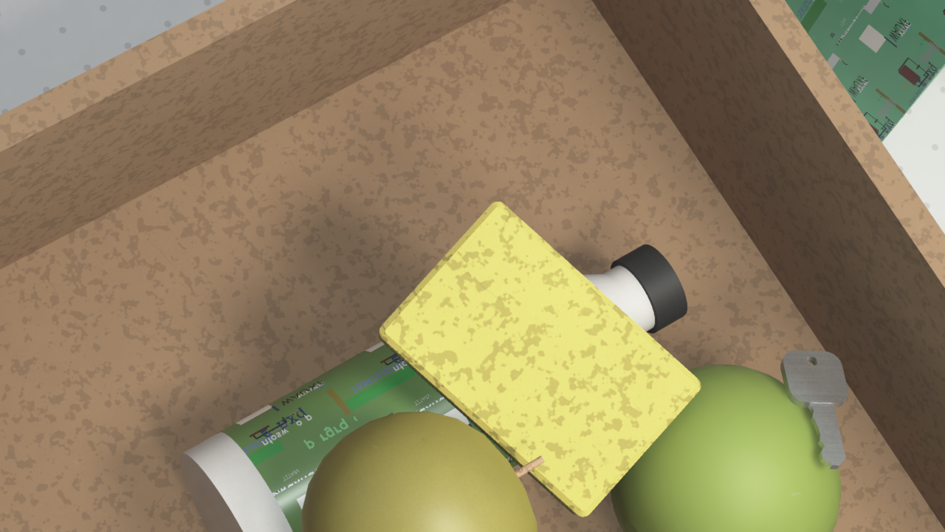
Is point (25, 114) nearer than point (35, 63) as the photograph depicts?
Yes

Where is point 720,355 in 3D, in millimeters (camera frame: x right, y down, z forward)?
(93, 33, 1022)

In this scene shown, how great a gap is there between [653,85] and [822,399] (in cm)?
16.5

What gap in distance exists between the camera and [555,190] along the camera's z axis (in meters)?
1.034

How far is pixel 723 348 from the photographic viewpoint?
102.3cm

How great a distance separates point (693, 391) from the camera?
913 millimetres

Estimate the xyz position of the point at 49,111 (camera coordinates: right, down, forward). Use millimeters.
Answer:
(-138, -50, 889)

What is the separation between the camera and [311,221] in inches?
39.97

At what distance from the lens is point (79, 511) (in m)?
0.967

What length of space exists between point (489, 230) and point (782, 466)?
0.128 metres

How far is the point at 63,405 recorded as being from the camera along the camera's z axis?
3.211 ft

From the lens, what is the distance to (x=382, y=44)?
1013 millimetres

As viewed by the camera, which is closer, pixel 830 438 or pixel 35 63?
pixel 830 438

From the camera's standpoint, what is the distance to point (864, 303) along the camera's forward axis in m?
0.979

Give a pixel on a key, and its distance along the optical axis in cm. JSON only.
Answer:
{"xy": [818, 397], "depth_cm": 94.3}

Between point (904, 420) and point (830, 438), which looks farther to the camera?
point (904, 420)

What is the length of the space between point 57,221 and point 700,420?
0.242 metres

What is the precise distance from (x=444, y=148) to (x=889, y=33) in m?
0.172
